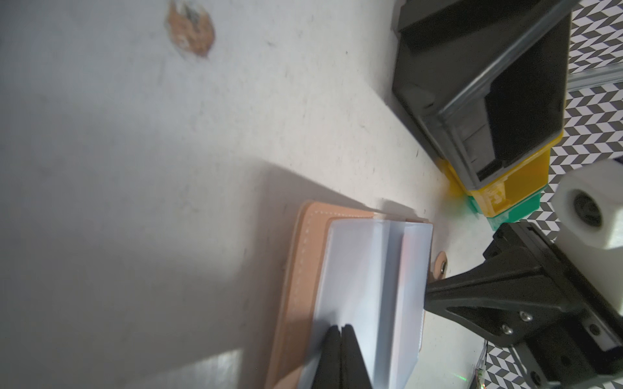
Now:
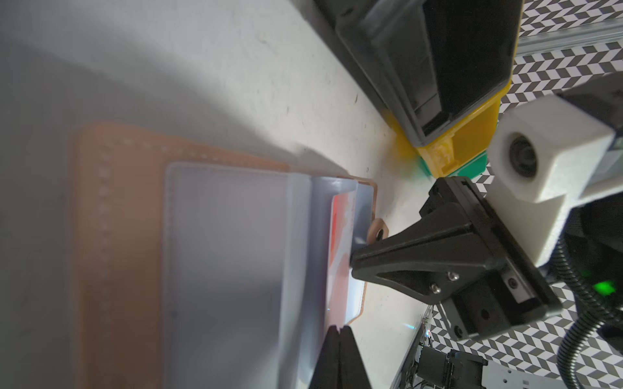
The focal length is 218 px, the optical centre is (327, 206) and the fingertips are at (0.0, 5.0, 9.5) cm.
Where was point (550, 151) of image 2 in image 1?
[611, 206]
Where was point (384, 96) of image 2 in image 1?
[446, 153]
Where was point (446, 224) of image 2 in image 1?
[515, 265]
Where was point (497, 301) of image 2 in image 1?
[579, 348]
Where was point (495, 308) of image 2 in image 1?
[576, 355]
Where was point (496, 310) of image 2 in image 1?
[578, 357]
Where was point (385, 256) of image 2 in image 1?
[456, 291]
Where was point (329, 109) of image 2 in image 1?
[399, 165]
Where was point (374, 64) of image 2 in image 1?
[444, 135]
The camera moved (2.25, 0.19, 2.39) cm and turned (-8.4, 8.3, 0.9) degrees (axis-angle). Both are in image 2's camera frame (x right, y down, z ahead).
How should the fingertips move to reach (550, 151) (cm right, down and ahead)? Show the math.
Same point in image 1: (611, 206)
Lens distortion: small, but non-square pixels can throw off triangulation
Depth ≈ 8.8 cm
Right of the camera = (x - centre x) · depth / focal length = (550 - 327) · 8.8 / 218 = 9.0 cm
Down from the camera = (y - centre y) · depth / focal length = (151 - 206) · 8.8 / 218 = -2.2 cm
Offset = (right, down, depth) - fingertips = (9.0, -2.2, 8.8) - (0.0, 5.0, 9.5) = (9.0, -7.2, -0.7) cm
Would the fingertips close on that exact spot? no
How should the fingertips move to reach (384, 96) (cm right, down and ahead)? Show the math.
Same point in image 1: (446, 153)
Lens distortion: small
Corrected for the turn = (446, 153) rotated by (8.4, -8.3, -0.9) degrees = (411, 121)
Disparity in x = 411 - 384 = 27 px
Pixels from centre = 411 - 327 = 84 px
Depth = (focal length · move right - pixels from centre · move ahead) / disparity = (218 · 2.25 - 84 · 2.39) / 27 = (490.5 - 200.76) / 27 = 289.74 / 27 = 10.7 cm
Right of the camera ≈ 2.8 cm
Down from the camera ≈ -5.1 cm
Offset = (right, down, depth) - fingertips = (2.8, -5.1, 10.7) - (0.0, 5.0, 9.5) = (2.8, -10.1, 1.2) cm
Would the fingertips close on that exact spot? no
